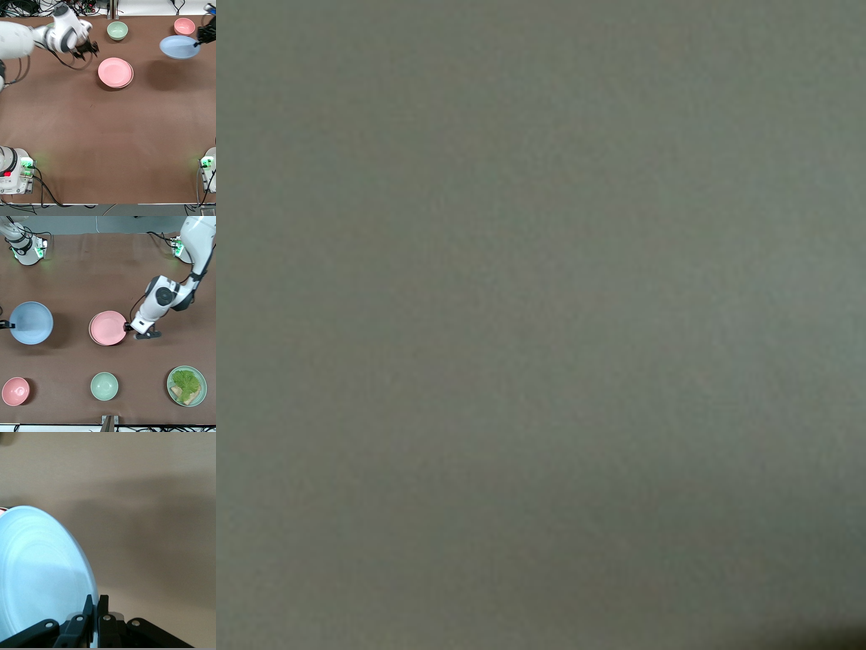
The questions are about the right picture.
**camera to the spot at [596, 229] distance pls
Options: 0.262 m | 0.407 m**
0.262 m

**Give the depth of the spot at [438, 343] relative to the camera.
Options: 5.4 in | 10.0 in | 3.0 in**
10.0 in

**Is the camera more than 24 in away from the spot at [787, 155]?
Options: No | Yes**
No

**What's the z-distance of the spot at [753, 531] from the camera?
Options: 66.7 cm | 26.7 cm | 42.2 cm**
26.7 cm

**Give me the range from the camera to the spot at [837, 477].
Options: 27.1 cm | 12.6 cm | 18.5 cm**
27.1 cm

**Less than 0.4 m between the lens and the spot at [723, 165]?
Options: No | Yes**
Yes

